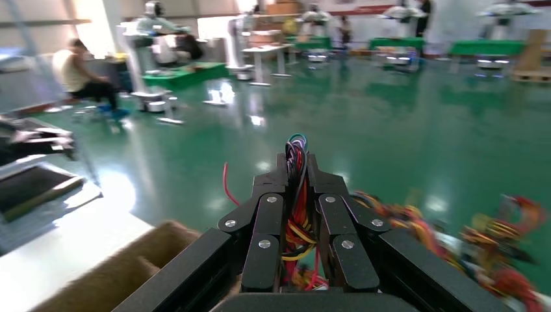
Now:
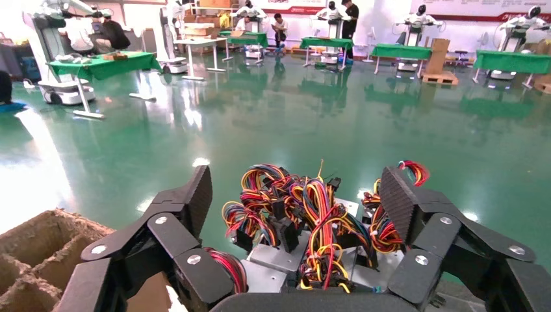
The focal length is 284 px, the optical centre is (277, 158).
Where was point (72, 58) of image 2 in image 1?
[159, 72]
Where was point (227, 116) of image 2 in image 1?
[290, 119]
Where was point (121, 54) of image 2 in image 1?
[199, 66]
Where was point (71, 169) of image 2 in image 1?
[157, 170]
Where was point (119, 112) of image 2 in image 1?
[195, 118]
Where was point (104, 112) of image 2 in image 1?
[183, 118]
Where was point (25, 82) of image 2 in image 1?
[121, 92]
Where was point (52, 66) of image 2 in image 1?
[144, 79]
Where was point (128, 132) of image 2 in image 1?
[203, 137]
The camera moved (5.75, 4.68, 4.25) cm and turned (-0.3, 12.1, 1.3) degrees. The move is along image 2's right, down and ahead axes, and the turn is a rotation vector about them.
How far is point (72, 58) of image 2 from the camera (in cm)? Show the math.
In image 1: (159, 72)
Lens distortion: small
Without the rotation = (159, 72) rotated by (0.3, -12.1, -1.3) degrees = (78, 63)
Shift in x = 78 − 72 = 6 px, too small to triangulate
Estimated depth ≈ 358.9 cm
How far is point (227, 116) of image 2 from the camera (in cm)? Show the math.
In image 1: (290, 119)
Lens distortion: small
Without the rotation = (290, 119) rotated by (0.3, -12.1, -1.3) degrees = (229, 117)
Shift in x = 229 − 227 = 2 px, too small to triangulate
Estimated depth ≈ 379.6 cm
